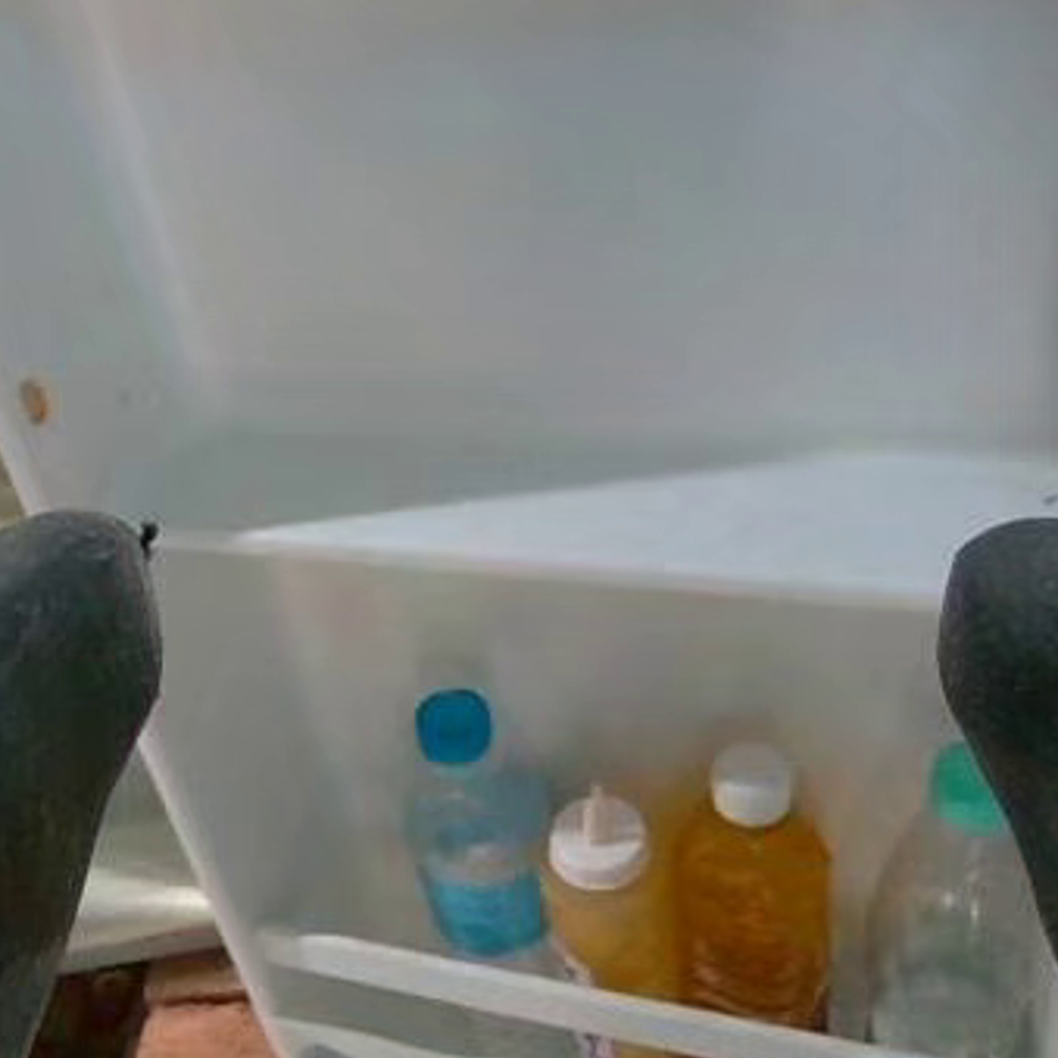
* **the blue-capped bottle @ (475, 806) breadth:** 0.061 metres
